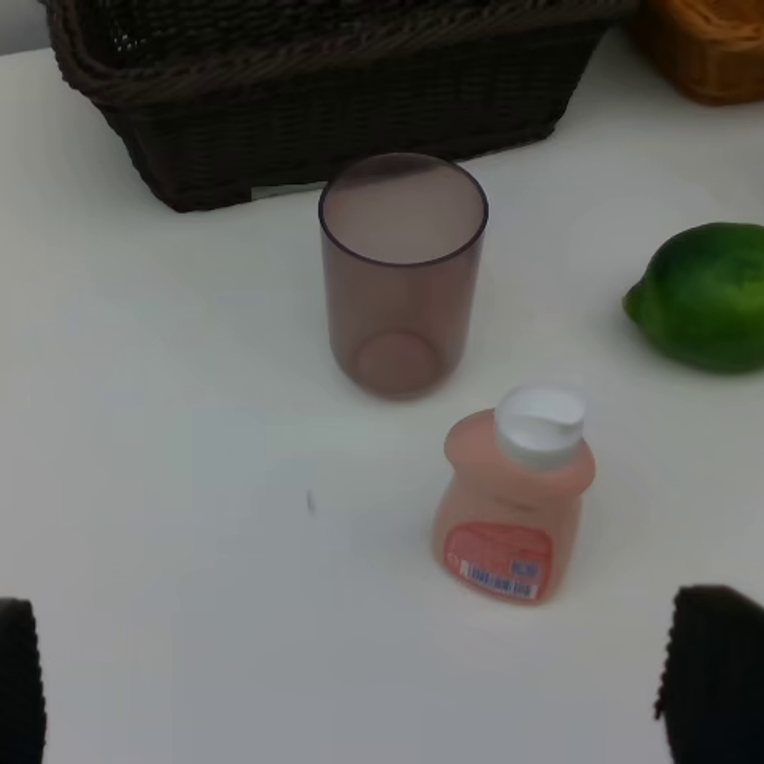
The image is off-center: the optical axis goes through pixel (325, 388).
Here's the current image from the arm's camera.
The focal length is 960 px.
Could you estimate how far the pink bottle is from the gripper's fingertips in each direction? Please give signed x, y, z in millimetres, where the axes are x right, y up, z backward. [62, -9, -206]
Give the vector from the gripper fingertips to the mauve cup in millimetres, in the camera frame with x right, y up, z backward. [26, 75, -249]
